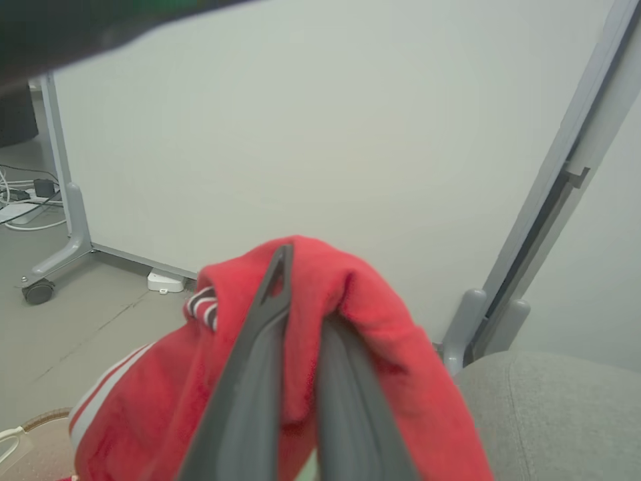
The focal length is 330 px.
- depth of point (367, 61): 52 centimeters.
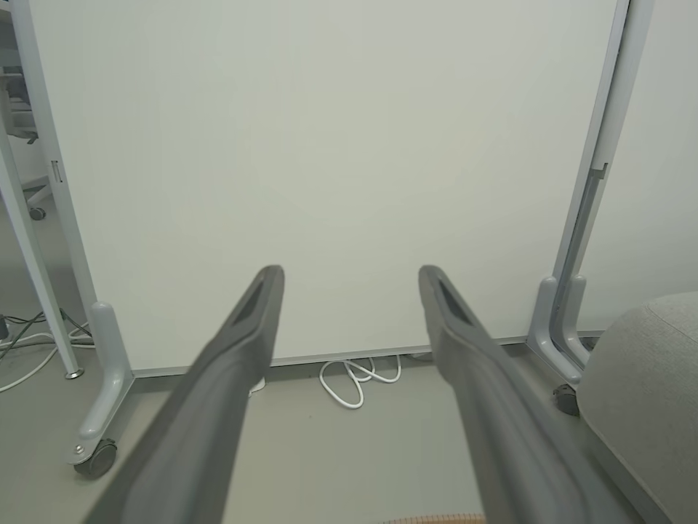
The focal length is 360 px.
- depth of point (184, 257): 69 centimeters.
